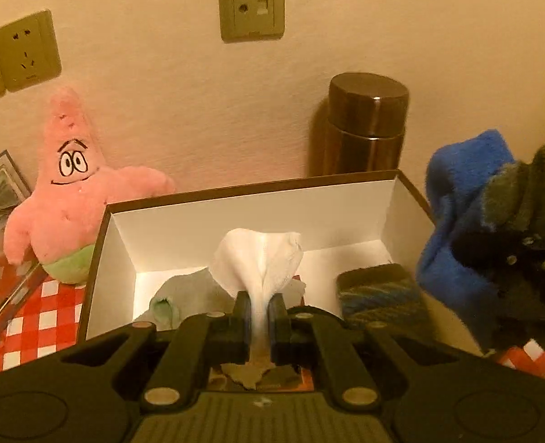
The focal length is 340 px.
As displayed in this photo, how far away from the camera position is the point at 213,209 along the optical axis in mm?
368

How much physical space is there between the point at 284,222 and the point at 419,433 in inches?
14.13

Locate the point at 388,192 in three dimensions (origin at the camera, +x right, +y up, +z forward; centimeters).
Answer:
(14.5, 3.6, 40.4)

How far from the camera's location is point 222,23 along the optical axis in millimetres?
374

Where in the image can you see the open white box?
(121, 248)

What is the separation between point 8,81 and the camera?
307mm

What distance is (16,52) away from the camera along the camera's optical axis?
0.952 ft

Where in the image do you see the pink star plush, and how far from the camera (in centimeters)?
(67, 198), 32.9 centimeters

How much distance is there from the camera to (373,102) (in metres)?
0.383

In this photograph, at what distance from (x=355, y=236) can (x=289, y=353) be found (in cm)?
36.6

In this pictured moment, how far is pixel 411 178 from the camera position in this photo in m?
0.671

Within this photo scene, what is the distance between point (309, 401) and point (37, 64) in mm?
457

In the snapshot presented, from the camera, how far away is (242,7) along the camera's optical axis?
0.368 m

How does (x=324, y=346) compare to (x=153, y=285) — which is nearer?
(x=324, y=346)

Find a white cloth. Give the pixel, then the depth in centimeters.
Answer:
(259, 262), 15.1 centimeters

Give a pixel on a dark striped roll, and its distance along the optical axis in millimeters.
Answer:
(379,293), 360 millimeters

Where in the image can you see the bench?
(44, 307)

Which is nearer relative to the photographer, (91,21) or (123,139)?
(91,21)

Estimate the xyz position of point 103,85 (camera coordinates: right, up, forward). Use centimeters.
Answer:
(-21.7, 17.6, 37.1)

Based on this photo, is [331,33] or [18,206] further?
[331,33]

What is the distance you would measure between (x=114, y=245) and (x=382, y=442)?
0.352 m

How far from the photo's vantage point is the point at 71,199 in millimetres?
330
